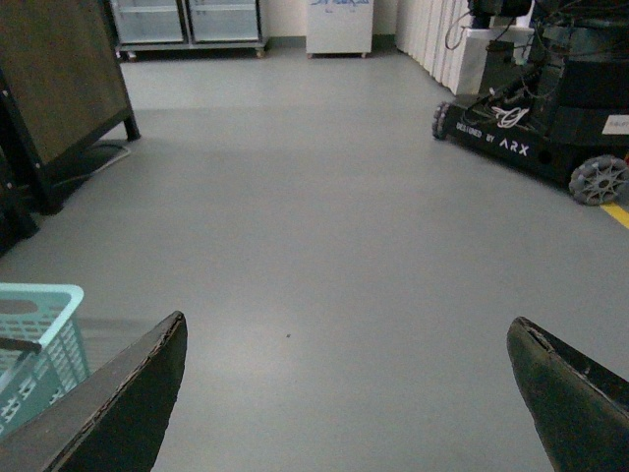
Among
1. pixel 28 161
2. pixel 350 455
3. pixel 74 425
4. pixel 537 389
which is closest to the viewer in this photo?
pixel 74 425

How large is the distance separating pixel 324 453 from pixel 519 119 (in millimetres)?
1197

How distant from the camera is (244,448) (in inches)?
22.81

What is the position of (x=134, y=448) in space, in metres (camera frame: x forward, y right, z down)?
(0.076, -0.036, 0.041)

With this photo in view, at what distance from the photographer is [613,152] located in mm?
1086

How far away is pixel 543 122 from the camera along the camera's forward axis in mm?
1143

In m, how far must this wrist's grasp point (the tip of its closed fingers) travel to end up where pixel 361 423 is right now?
0.577

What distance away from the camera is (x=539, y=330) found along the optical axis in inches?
3.57

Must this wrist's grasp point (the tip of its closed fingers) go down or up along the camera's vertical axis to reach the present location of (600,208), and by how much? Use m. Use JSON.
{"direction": "up", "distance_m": 0.117}

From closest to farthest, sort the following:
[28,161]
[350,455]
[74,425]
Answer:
[74,425] < [350,455] < [28,161]

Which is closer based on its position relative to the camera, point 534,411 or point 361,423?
point 534,411

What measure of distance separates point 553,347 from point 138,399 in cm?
8.7

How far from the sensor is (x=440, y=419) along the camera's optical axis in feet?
1.982

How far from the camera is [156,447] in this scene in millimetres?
85

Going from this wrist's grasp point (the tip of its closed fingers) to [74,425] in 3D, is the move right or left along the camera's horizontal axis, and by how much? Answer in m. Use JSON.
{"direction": "left", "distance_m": 0.047}

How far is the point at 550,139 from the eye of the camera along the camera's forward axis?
1.095 m

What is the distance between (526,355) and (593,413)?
0.020 m

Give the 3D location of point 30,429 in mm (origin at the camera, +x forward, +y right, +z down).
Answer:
(61, -45, 30)

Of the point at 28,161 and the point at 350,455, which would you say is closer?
the point at 350,455

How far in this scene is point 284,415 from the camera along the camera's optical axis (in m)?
0.622

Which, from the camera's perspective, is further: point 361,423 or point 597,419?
point 361,423

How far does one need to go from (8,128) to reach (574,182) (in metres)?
1.558

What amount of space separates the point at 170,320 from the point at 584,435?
90 mm

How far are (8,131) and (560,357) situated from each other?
1299 millimetres

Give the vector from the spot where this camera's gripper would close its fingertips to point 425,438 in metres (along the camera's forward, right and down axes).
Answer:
(0.484, 0.158, 0.275)

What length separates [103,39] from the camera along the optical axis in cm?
145.1

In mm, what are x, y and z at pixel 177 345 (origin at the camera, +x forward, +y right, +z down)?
(93, -33, 25)
